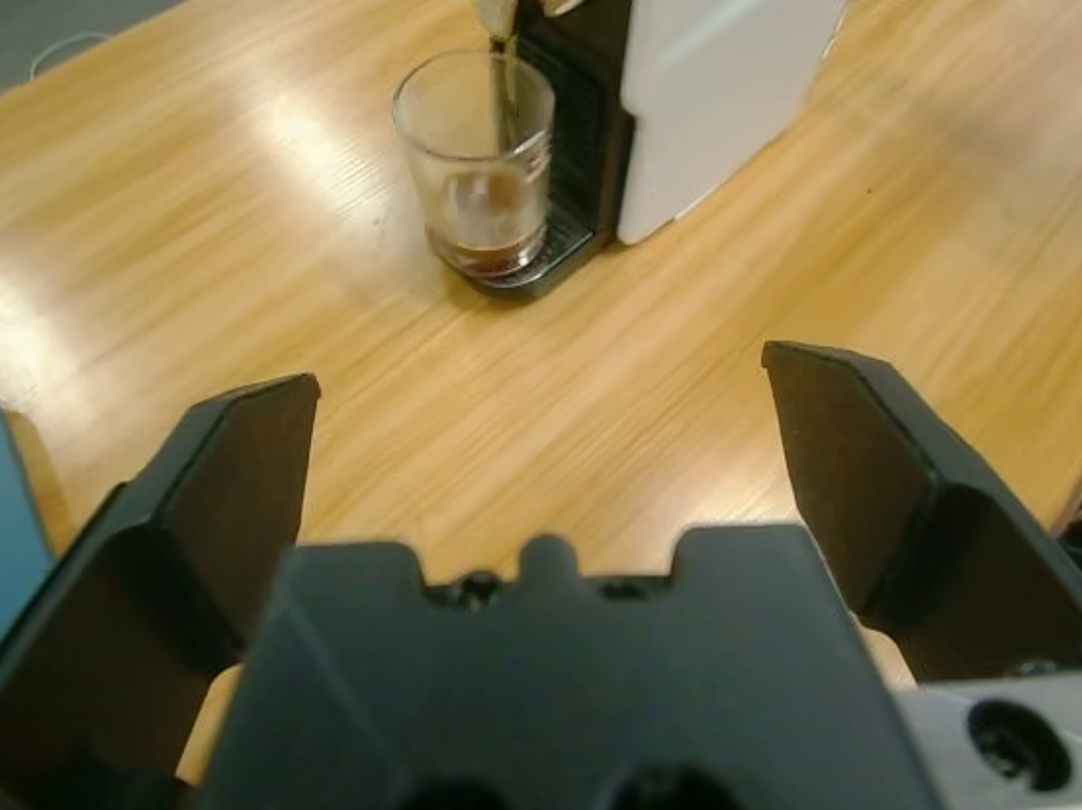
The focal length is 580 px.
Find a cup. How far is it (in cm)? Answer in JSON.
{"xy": [474, 112], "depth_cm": 30.3}
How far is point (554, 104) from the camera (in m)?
0.288
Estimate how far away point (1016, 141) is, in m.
0.414
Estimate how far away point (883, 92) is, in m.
0.432
